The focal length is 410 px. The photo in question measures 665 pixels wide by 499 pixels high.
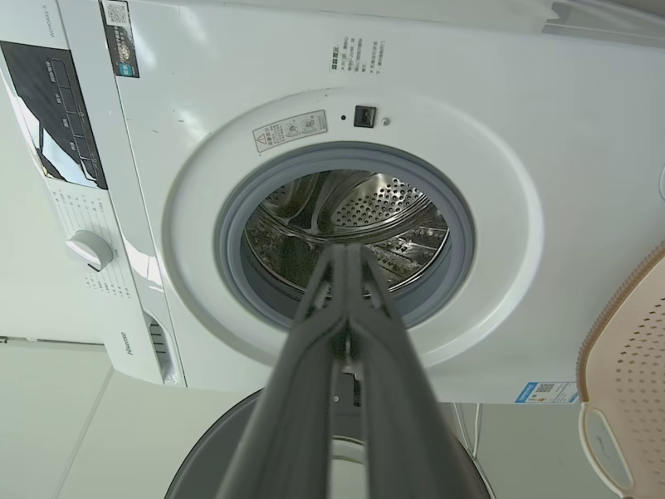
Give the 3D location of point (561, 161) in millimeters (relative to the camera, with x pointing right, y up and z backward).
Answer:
(250, 97, -437)

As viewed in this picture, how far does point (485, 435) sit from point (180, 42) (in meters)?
1.281

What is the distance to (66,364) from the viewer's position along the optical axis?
1.490 meters

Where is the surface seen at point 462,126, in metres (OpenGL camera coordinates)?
(0.138, 0.132, -0.428)

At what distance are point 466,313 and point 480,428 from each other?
825 mm

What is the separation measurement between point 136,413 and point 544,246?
1367 millimetres

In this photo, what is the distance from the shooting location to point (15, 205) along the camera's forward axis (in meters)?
1.169

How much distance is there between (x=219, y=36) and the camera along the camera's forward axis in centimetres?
35.9

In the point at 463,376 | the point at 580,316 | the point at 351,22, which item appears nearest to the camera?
the point at 351,22

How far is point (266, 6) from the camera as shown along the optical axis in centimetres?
34.6

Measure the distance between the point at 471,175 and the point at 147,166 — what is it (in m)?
0.364

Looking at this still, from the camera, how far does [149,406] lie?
4.567 ft

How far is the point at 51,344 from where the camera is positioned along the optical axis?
60.55 inches

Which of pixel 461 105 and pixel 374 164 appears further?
pixel 374 164

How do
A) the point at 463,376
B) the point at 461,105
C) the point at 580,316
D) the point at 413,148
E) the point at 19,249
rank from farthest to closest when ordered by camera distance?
the point at 19,249
the point at 463,376
the point at 580,316
the point at 413,148
the point at 461,105

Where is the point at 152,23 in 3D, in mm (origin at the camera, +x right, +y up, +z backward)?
(-160, 200, -353)

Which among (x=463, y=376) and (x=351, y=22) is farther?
(x=463, y=376)

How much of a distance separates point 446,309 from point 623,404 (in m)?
0.263

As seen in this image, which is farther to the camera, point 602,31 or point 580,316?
point 580,316

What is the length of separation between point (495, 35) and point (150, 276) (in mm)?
496

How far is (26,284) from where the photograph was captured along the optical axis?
4.565 feet

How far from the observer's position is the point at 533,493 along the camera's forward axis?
949 mm

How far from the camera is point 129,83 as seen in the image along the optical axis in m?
0.388
